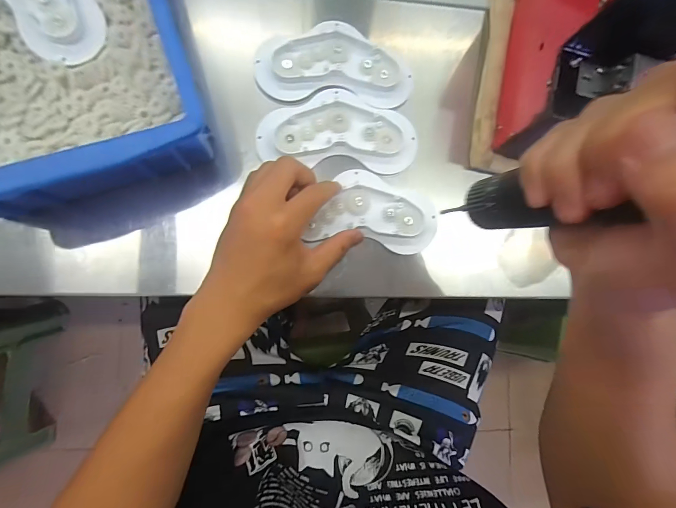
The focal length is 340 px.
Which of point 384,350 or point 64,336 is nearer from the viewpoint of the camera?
point 384,350

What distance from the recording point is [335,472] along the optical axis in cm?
33.1

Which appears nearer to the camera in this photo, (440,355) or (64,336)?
(440,355)

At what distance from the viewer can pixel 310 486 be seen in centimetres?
31.9

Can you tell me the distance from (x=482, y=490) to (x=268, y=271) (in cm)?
29.3

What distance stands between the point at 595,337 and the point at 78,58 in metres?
0.427

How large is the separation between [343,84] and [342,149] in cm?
6.4

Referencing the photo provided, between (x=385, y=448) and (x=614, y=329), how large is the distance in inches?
9.98

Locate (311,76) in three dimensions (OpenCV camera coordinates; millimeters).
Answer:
(-25, -166, 314)

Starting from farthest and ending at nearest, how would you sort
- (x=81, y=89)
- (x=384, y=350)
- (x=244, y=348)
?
(x=384, y=350), (x=244, y=348), (x=81, y=89)

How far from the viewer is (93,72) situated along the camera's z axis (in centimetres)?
27.0

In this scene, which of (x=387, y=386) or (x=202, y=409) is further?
(x=387, y=386)

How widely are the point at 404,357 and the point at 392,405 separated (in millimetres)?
66

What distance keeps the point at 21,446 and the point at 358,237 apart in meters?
1.186

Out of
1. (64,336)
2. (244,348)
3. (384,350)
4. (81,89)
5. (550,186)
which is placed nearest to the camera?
(550,186)

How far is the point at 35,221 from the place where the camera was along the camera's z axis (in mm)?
309

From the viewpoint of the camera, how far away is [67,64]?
27.6cm

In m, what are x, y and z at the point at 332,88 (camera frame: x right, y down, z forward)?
(-0.005, -0.160, 0.325)

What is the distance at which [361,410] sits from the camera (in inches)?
17.46

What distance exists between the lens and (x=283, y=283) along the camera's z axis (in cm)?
25.2

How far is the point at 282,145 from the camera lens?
306 millimetres

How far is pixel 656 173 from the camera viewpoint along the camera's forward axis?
3.99 inches

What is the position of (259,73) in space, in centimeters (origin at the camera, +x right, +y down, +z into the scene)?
(-7.2, -16.6, 31.0)
